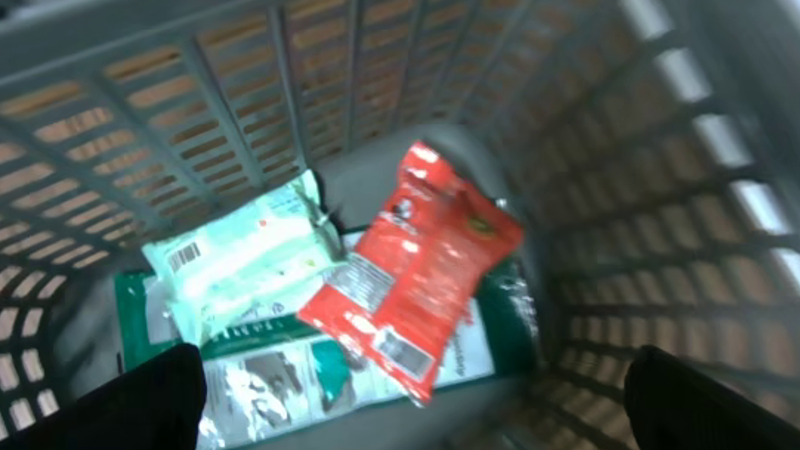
Suppose the picture is reflected across a vertical line. Would the pale green printed packet at [238, 261] then sit to the left or right of the orange Kimberly-Clark tissue pack?
Right
If this photo were flipped left-to-right, would the pale green printed packet at [238, 261] appear to the left or right of the orange Kimberly-Clark tissue pack?
Right
